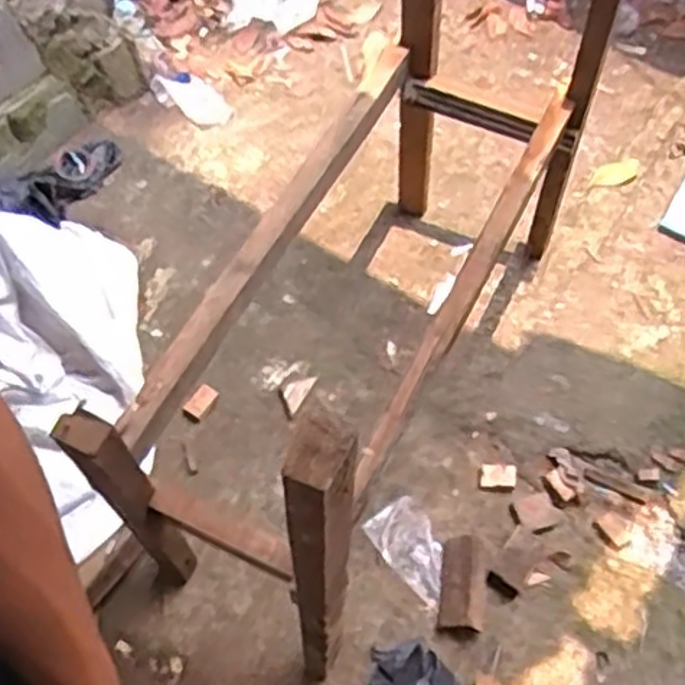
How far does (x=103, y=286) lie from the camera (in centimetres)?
162.4

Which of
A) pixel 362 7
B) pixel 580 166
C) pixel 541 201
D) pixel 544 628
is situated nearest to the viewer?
pixel 544 628

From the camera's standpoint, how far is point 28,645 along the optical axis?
0.45 meters

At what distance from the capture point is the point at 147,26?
2.07m

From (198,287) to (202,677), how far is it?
2.571ft

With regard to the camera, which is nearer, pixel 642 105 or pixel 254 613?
pixel 254 613

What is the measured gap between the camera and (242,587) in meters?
1.37

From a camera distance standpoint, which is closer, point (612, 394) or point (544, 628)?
point (544, 628)

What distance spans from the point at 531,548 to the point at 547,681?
0.669 ft

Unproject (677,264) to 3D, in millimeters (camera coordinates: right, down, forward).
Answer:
(683, -159, 1718)

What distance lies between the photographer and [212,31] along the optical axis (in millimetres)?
2084

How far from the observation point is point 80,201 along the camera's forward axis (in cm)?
180.0

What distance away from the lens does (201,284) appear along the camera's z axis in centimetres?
176.3

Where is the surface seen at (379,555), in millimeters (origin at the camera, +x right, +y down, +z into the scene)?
(63, 355, 1409)

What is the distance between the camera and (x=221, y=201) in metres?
1.82

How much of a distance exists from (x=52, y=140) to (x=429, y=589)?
4.145 feet

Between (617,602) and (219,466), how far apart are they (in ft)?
2.33

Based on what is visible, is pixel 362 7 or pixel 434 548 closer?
pixel 434 548

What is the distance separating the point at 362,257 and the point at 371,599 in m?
0.70

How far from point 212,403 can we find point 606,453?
0.72 metres

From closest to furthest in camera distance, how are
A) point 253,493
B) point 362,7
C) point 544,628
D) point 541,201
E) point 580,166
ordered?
point 544,628 < point 253,493 < point 541,201 < point 580,166 < point 362,7

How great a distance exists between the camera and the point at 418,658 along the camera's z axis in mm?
1257

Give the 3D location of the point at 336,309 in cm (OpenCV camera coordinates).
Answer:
(-1.1, -6.6, 169.1)
